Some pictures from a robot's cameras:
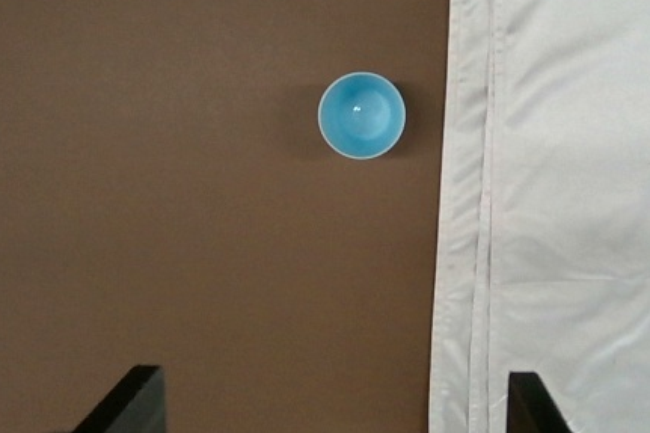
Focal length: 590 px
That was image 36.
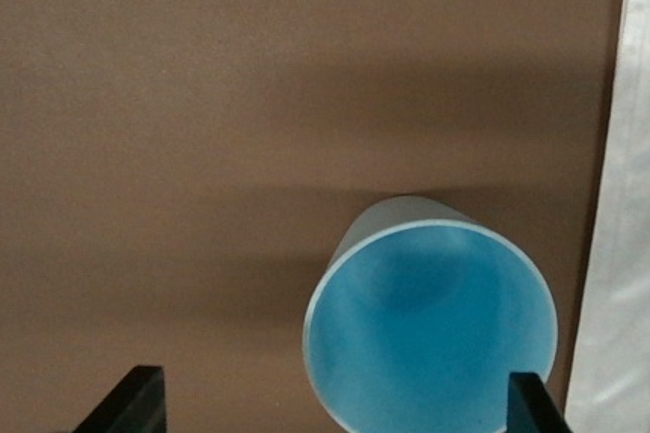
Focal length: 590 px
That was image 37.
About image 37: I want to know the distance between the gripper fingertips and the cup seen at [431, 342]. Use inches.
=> ~3.3 inches
